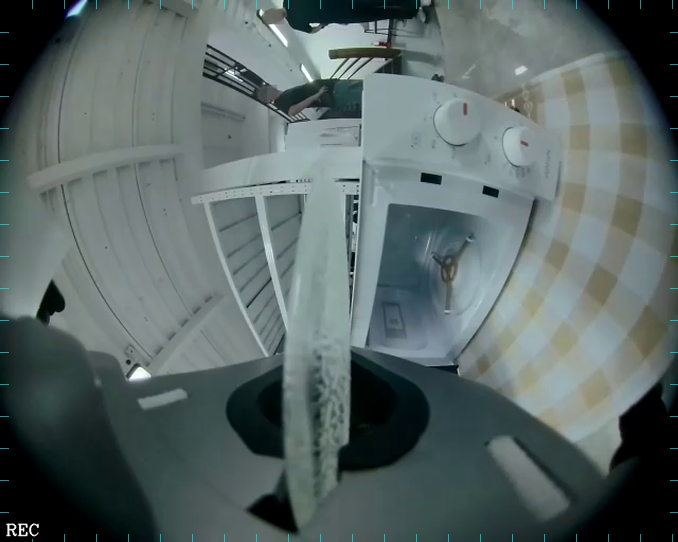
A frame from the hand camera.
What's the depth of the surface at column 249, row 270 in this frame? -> 1.32 meters
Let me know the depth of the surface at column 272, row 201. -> 0.88 meters
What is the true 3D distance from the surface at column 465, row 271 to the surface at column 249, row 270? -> 1.47 meters
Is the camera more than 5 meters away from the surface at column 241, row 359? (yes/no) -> No
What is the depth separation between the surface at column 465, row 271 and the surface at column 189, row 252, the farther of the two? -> 1.25 meters
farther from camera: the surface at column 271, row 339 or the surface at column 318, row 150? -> The surface at column 271, row 339
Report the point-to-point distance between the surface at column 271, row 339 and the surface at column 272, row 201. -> 1.59 meters
